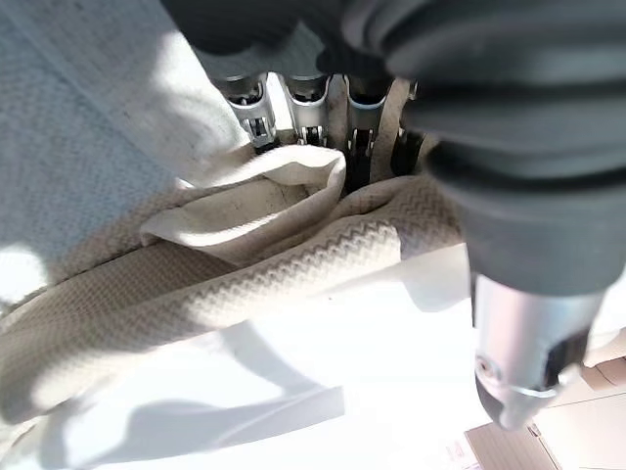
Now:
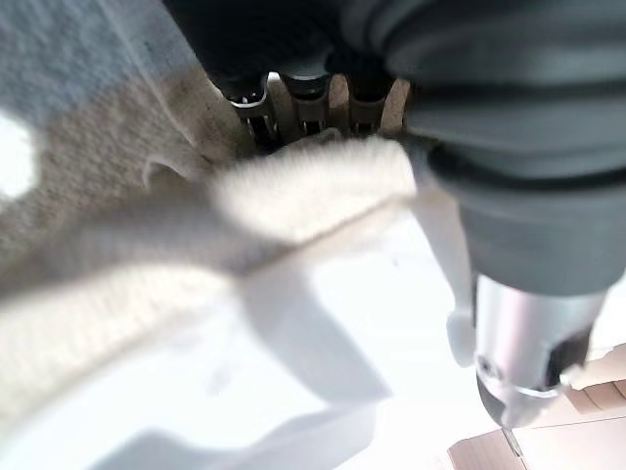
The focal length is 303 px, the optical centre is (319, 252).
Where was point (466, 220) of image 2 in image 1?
on the gripper
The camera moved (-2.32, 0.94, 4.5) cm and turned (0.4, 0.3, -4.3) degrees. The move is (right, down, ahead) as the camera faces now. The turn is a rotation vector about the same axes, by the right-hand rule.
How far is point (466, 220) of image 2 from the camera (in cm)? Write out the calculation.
Same point in image 1: it moves with the camera, so can't triangulate
Depth ≈ 6.5 cm
